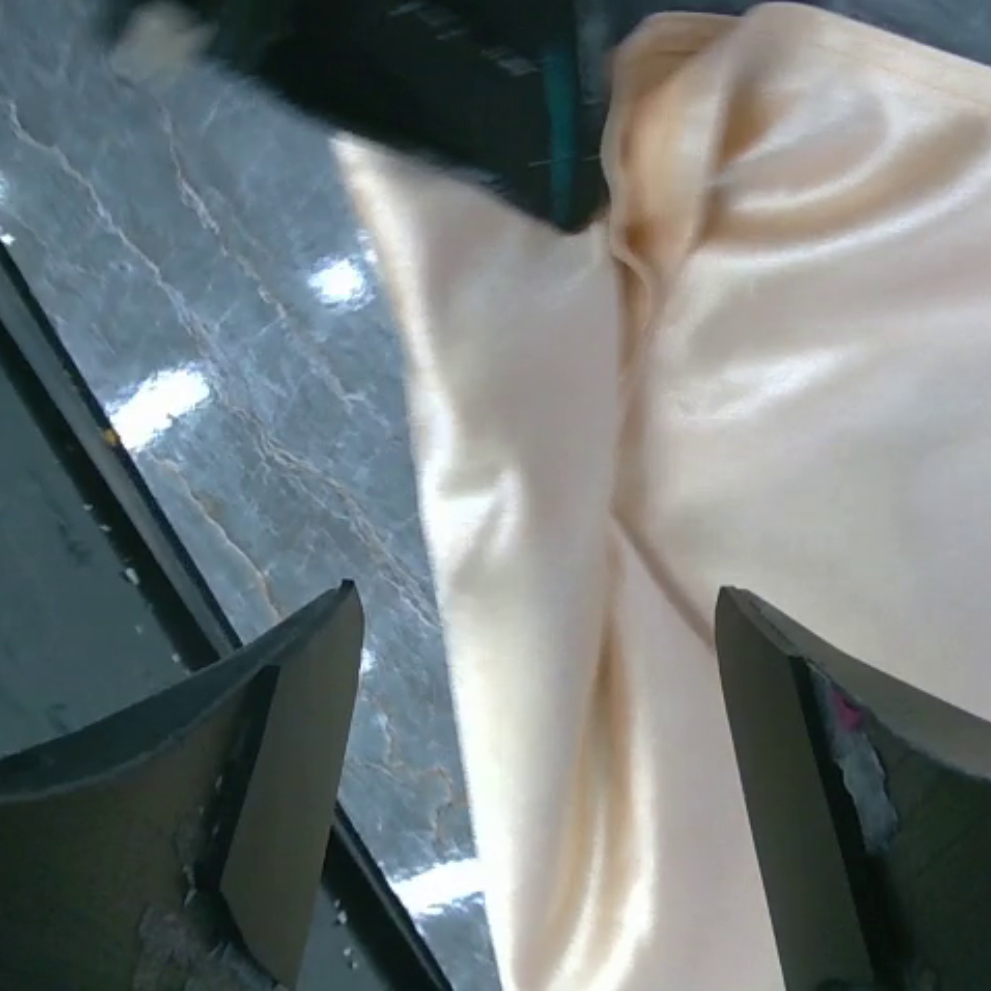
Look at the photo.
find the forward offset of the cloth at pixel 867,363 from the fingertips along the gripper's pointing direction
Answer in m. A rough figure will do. 0.06 m more.
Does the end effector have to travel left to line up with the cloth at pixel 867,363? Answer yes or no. no
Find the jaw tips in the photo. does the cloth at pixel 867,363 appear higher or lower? The cloth at pixel 867,363 is higher in the photo.
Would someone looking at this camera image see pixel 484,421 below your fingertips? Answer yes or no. No.
